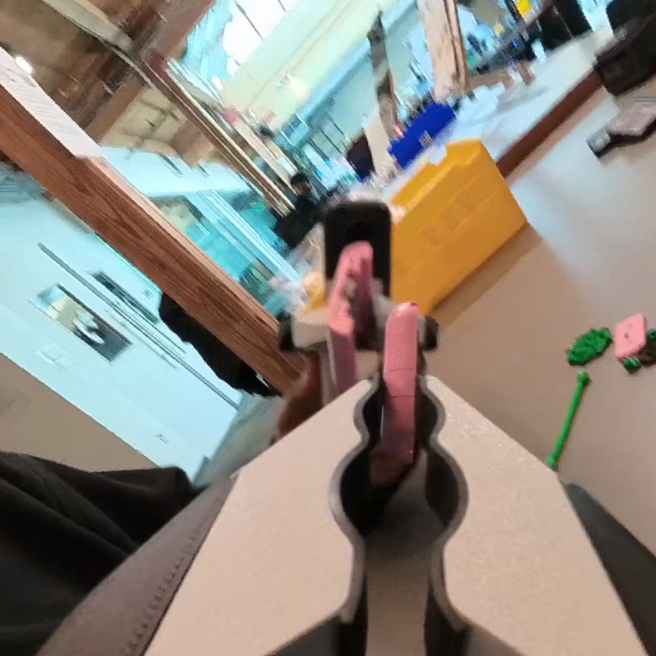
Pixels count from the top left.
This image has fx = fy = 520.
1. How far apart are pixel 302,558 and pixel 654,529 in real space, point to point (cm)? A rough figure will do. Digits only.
17
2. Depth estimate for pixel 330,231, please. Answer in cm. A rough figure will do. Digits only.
35
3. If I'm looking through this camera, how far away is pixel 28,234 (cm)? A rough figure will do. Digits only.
537
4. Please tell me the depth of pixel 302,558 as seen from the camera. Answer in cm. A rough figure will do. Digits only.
7
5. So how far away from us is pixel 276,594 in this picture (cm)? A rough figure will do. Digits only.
7
